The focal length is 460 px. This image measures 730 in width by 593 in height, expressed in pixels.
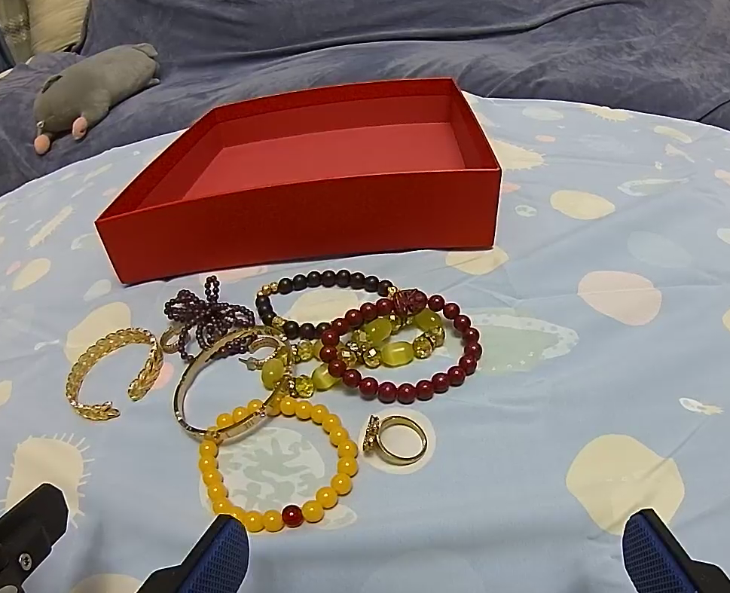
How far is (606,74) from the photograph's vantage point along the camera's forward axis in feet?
2.87

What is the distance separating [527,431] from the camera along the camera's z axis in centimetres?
16.6

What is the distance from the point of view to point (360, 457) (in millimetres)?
167

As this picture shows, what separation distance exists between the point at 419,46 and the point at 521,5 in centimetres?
37.6

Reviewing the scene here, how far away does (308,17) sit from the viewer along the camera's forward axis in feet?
3.90

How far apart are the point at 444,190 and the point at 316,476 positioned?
0.16 meters

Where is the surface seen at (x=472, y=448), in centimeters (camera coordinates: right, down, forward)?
(4.0, 5.6, 16.4)

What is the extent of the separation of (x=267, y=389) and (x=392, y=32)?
4.142 feet

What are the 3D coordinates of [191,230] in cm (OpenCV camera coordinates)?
(-10.2, -4.2, 26.1)

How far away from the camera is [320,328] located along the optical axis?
0.22 meters

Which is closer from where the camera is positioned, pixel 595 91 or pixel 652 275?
pixel 652 275

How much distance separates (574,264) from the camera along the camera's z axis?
0.805 feet

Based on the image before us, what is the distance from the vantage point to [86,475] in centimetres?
17.5

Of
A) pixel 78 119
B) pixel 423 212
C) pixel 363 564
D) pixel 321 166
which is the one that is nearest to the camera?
pixel 363 564

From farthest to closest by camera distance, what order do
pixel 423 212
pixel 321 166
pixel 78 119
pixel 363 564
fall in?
1. pixel 78 119
2. pixel 321 166
3. pixel 423 212
4. pixel 363 564

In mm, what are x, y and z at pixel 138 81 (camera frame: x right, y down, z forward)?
(-678, -657, 1161)

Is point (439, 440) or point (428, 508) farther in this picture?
point (439, 440)

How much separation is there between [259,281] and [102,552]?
0.17m

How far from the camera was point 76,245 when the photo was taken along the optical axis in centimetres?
35.9

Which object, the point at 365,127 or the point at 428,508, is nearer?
the point at 428,508

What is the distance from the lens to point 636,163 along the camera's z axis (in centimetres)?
36.1

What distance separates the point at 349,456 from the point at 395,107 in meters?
0.37

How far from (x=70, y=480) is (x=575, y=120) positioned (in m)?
0.54
